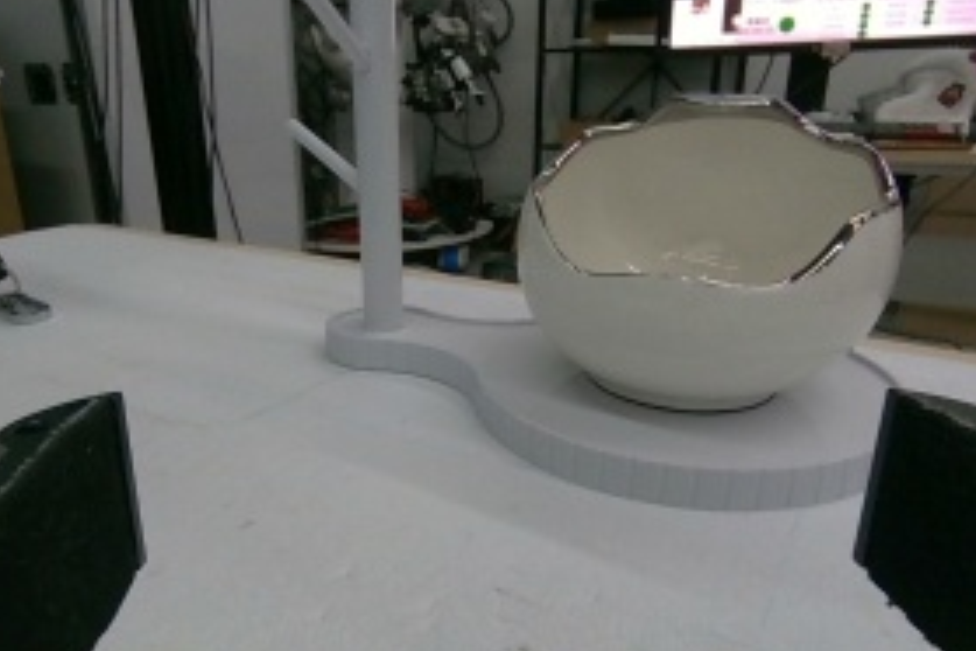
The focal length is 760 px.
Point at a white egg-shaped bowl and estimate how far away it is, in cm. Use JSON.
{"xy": [708, 243], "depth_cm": 31.5}
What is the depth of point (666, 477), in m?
0.25
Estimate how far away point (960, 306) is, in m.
1.72
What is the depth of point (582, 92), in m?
3.17
